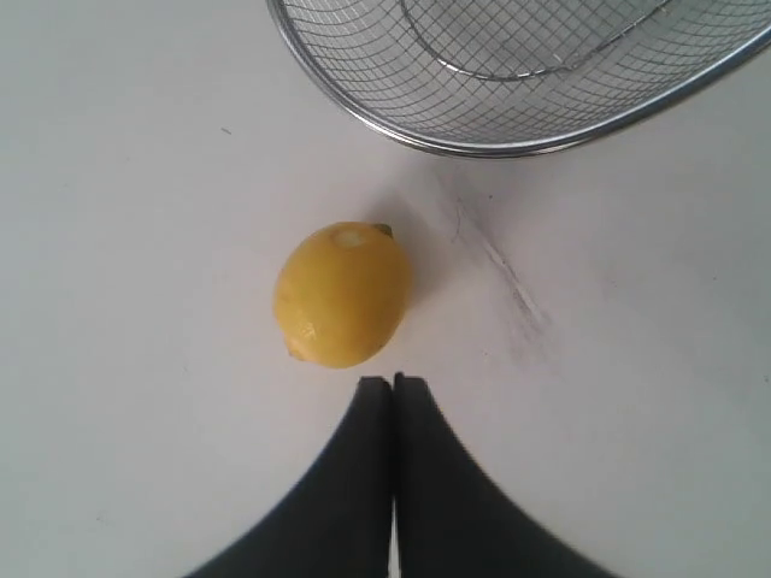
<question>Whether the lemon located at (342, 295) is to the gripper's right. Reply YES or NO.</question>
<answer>NO.</answer>
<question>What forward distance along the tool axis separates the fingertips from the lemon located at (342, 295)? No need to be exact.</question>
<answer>0.12 m or so.</answer>
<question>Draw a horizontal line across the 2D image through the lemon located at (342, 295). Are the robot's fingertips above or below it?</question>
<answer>In the 2D image, the robot's fingertips are below the lemon located at (342, 295).</answer>
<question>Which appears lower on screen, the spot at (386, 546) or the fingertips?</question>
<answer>In the frame, the spot at (386, 546) appears lower than the fingertips.</answer>
